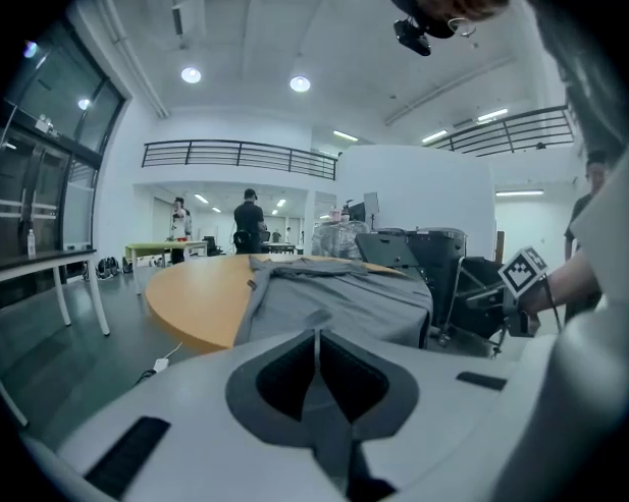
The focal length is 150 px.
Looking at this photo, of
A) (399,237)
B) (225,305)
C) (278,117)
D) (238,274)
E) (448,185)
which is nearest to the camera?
(225,305)

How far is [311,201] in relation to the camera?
4521mm

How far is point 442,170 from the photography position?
5.705 ft

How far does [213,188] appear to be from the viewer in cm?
417.7

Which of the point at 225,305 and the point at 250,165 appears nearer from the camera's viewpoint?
the point at 225,305

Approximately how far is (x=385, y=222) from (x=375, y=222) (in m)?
0.26

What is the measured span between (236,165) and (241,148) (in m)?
0.59

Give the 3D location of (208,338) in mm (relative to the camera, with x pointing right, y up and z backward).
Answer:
(-134, -110, -156)

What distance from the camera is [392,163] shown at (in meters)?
2.60

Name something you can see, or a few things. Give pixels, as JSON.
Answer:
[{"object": "garment", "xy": [344, 296]}]

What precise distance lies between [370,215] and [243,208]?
7.143 feet

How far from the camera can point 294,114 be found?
406.4 cm

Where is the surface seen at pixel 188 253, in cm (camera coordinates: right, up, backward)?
(-176.4, -2.3, -180.5)

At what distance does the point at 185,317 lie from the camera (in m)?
0.19

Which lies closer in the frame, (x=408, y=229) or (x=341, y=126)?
(x=408, y=229)

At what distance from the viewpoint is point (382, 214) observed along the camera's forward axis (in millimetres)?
2891

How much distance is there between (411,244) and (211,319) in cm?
178.1

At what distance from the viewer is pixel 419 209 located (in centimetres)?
216.8
